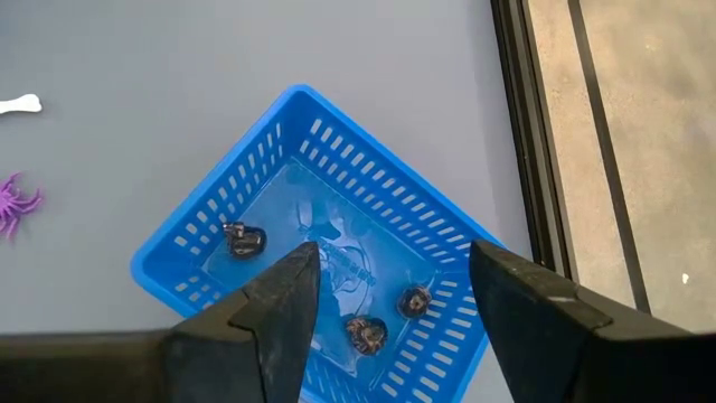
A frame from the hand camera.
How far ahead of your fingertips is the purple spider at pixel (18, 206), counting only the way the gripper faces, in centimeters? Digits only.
6.8
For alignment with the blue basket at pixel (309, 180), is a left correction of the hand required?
yes
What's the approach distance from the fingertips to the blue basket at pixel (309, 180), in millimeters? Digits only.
118
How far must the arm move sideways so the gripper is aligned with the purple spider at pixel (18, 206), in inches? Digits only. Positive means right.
-6.9
